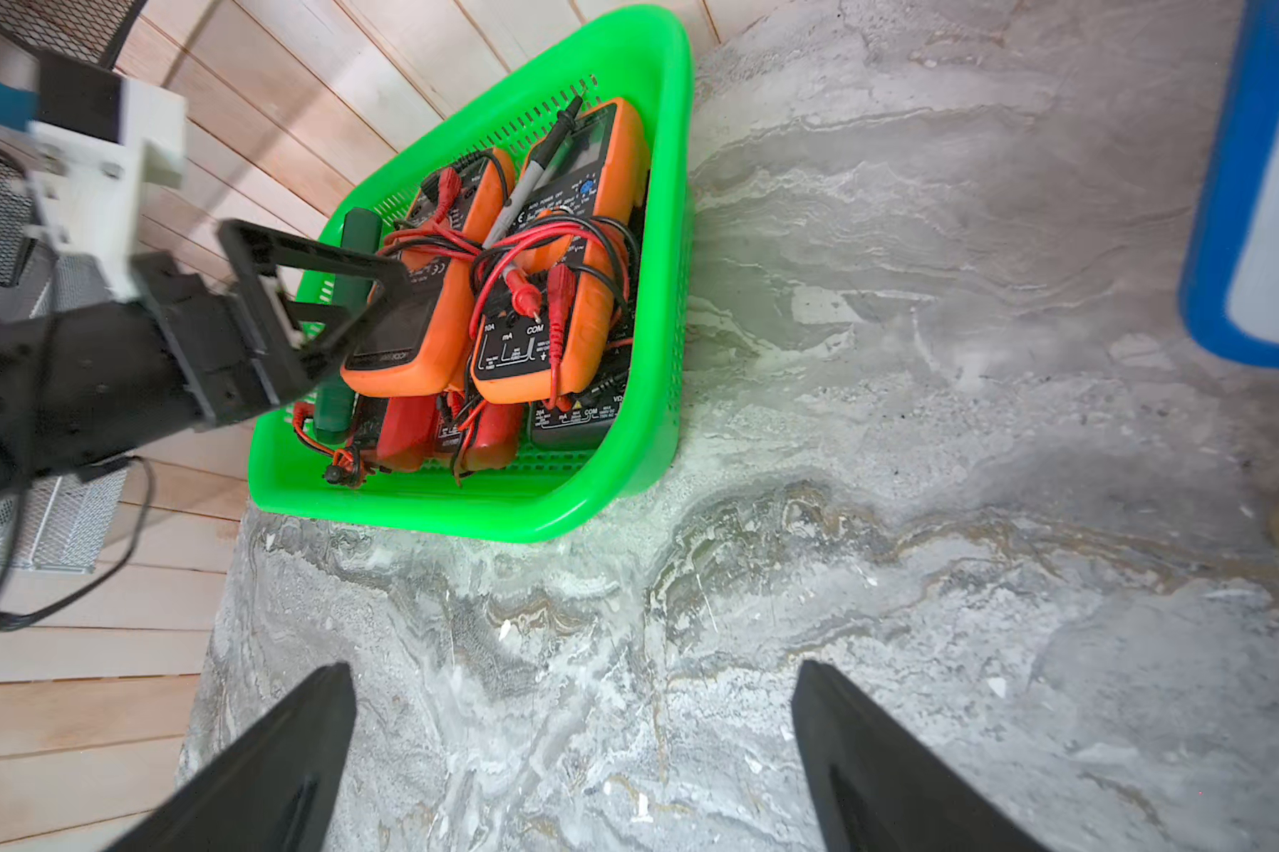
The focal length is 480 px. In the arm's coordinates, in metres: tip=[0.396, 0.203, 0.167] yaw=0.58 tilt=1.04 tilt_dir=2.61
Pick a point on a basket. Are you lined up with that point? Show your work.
Basket: pixel (439, 512)
Going straight down, the gripper lands at: (796, 673)
Gap right in the picture ≈ -0.121 m
Gap up in the picture ≈ 0.063 m
Picture right, in the arm's axes = (cos(yaw), sin(yaw)) = (cos(0.58), sin(0.58)) = (0.836, 0.548)
Picture up, in the arm's axes = (-sin(yaw), cos(yaw)) = (-0.548, 0.836)
Move = gap right × picture right + gap up × picture up = -0.121 × (0.836, 0.548) + 0.063 × (-0.548, 0.836) = (-0.136, -0.014) m
New position = tip + move = (0.396, 0.203) + (-0.136, -0.014) = (0.260, 0.189) m
Length of the move = √((-0.136)² + (-0.014)²) = 0.137 m
Lined up (within 0.02 m)? 0.137 ≥ 0.02, so no
